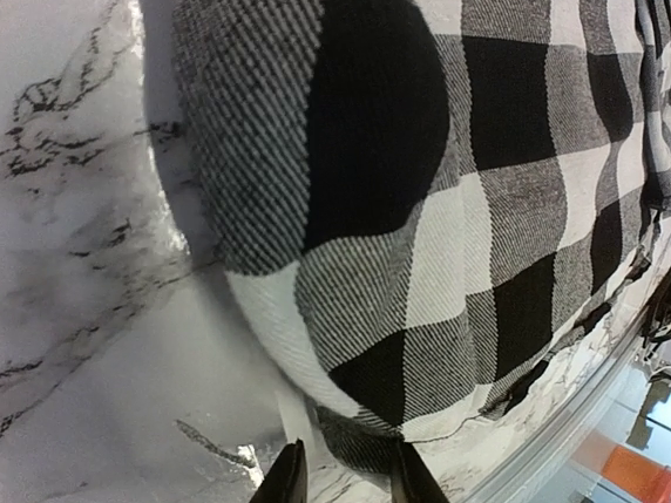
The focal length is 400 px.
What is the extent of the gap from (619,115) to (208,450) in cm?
20.7

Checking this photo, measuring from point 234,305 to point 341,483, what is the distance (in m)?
0.079

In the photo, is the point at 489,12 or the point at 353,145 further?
the point at 489,12

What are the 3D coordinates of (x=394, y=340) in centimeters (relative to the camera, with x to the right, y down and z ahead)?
(1.4, 2.0, 8.9)

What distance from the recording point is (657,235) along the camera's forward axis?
0.240 metres

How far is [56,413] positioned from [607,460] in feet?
2.661

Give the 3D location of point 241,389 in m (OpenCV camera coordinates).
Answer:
(-0.022, 0.033, 0.088)

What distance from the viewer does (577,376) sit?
0.225 metres

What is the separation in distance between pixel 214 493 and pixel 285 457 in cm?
3.1

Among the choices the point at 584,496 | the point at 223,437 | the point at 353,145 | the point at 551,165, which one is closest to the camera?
the point at 353,145

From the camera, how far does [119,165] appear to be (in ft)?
0.204

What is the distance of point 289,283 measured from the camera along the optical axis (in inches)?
2.75

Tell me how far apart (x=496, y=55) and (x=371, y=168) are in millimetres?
64

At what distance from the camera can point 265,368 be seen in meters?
0.090

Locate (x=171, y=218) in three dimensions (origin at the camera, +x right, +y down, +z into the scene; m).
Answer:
(-0.031, -0.006, 0.070)

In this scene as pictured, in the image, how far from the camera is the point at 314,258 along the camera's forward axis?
7.0cm

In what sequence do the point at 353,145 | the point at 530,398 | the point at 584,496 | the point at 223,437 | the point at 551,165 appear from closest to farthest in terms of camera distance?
1. the point at 353,145
2. the point at 223,437
3. the point at 551,165
4. the point at 530,398
5. the point at 584,496

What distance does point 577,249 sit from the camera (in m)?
0.143

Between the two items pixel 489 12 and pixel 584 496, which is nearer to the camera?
pixel 489 12

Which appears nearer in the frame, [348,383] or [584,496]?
[348,383]

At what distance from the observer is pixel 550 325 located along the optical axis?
14.4 cm

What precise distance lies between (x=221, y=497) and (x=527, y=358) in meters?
0.119

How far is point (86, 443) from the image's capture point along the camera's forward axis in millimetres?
69
